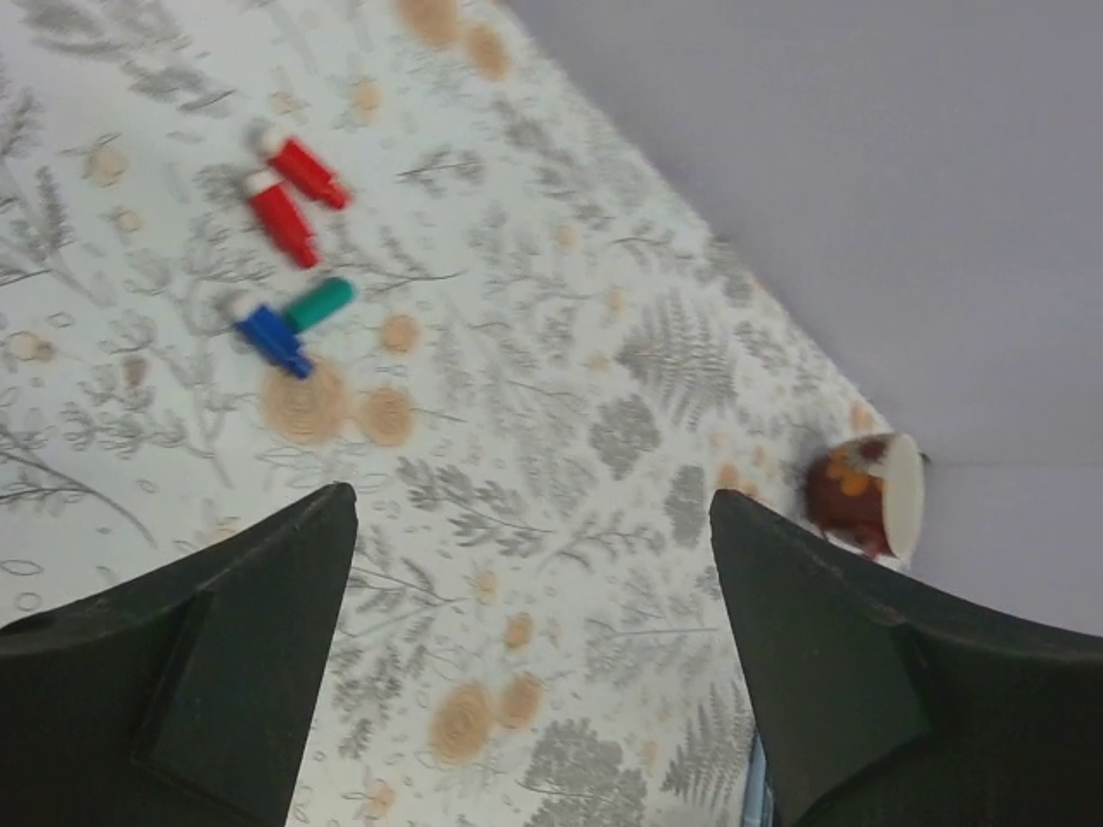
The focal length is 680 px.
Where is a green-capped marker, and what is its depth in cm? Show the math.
Position in the image: (316, 305)
Opposite edges: (288, 324), (349, 282)
Size in pixels = √((349 − 288)² + (324 − 282)²) = 74 px
True size ≈ 3.1 cm
Distance from the camera = focal length × true size / size in pixels = 680 × 3.1 / 74 = 28.5 cm
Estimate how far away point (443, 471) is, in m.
0.33
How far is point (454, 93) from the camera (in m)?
0.34
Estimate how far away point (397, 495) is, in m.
0.31
